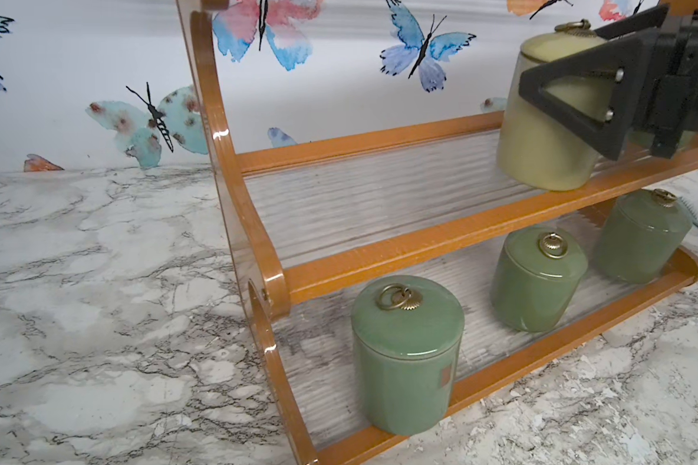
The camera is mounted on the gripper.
Operator: Determine whether the green canister at (408, 319) is wider than 0.1 meters. Return JSON.
Robot: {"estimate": false}
Operator: Longest visible extent of the green canister at (408, 319) in metres? Return JSON.
Robot: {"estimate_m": 0.108}
Operator: Tell me if the sage canister at (648, 223) would slide into a 0.03 meters opening without touching the sides. Return JSON.
Robot: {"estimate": false}
